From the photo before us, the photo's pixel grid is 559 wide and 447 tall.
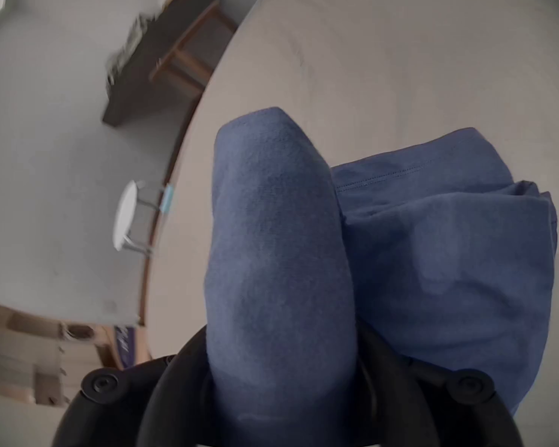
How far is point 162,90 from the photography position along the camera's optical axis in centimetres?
134.5

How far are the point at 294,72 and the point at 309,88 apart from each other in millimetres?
53

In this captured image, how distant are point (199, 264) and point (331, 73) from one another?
10.61 inches

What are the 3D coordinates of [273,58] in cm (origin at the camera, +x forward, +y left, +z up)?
(27.1, 1.2, 26.0)

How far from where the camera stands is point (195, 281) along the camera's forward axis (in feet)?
0.808

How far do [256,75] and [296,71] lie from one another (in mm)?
95

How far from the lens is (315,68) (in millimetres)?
206

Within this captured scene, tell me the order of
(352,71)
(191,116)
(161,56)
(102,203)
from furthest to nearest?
(191,116) > (102,203) > (161,56) > (352,71)

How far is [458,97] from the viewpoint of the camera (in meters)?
0.104

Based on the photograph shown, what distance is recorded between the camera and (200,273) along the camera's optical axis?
0.794 ft

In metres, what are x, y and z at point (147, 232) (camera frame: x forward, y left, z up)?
(1.379, 0.967, -0.074)

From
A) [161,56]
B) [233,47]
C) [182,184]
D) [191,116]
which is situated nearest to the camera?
[182,184]

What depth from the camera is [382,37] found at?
155mm

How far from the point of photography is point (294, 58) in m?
0.237

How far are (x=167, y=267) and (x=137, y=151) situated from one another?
1409 mm

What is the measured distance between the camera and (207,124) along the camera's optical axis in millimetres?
344

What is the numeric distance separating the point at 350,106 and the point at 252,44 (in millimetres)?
356

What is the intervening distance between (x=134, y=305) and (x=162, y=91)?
5.452ft

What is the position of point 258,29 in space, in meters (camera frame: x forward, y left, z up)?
(0.363, 0.057, 0.456)

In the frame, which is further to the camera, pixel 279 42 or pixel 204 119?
pixel 204 119

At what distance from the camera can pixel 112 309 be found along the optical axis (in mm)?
1122

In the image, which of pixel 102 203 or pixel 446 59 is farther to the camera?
pixel 102 203

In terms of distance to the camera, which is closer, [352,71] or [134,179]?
[352,71]
